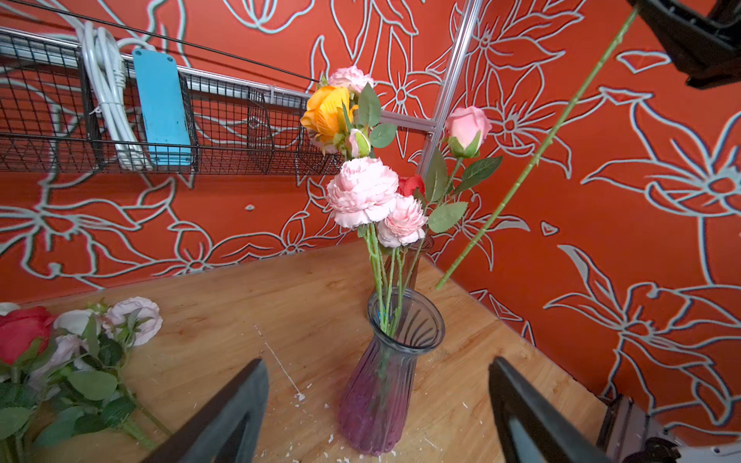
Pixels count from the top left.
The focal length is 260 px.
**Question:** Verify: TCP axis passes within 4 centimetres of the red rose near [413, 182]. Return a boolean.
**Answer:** False

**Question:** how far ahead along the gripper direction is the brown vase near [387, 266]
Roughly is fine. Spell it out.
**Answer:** Twenty-four centimetres

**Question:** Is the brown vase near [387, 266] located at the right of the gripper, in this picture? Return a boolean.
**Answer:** True

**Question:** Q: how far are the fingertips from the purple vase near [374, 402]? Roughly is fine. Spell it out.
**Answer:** Thirty centimetres

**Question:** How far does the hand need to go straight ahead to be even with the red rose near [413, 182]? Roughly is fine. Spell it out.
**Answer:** Thirty-one centimetres

